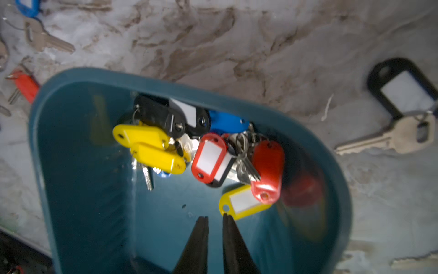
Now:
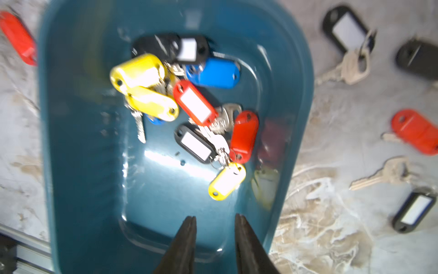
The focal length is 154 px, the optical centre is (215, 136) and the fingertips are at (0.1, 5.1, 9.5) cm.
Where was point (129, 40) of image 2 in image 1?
[133, 94]
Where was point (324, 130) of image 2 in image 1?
[361, 202]
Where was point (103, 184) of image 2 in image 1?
[111, 232]
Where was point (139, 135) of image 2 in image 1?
[146, 185]
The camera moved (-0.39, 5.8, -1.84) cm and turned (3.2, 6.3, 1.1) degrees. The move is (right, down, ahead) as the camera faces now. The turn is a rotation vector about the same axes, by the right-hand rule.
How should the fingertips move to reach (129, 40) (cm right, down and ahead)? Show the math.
Match in image 1: (133, 94)
Lens distortion: small
With the camera's turn undone = (133, 94) rotated by (-3.2, -6.3, -1.1) degrees = (110, 102)
Shift in y = 102 - 40 = 62 px
Pixels from centre = 102 - 136 = -34 px
Depth = (focal length * move down - pixels from centre * move ahead) / shift = (154 * 5.8 - (-34) * (-1.84)) / 62 = (893.2 - 62.56) / 62 = 830.64 / 62 = 13.4 cm
Right of the camera ≈ -7.5 cm
Down from the camera ≈ -7.7 cm
Offset = (right, down, depth) - fingertips = (-7.5, -7.7, 13.4) - (0.1, 5.1, 9.5) = (-7.6, -12.8, 3.9) cm
Between the fingers? no
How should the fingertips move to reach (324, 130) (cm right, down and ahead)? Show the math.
Match in image 1: (361, 202)
Lens distortion: small
With the camera's turn undone = (361, 202) rotated by (-3.2, -6.3, -1.1) degrees = (336, 203)
Shift in y = 203 - 130 = 73 px
Pixels from centre = 203 - 136 = 67 px
Depth = (focal length * move down - pixels from centre * move ahead) / shift = (154 * 5.8 - 67 * (-1.84)) / 73 = (893.2 - (-123.28)) / 73 = 1016.48 / 73 = 13.9 cm
Right of the camera = (x - centre x) * depth / focal length = (324 - 215) * 13.9 / 154 = 9.8 cm
Down from the camera = (y - centre y) * depth / focal length = (130 - 136) * 13.9 / 154 = -0.5 cm
Offset = (right, down, depth) - fingertips = (9.8, -0.5, 13.9) - (0.1, 5.1, 9.5) = (9.7, -5.6, 4.4) cm
Between the fingers? no
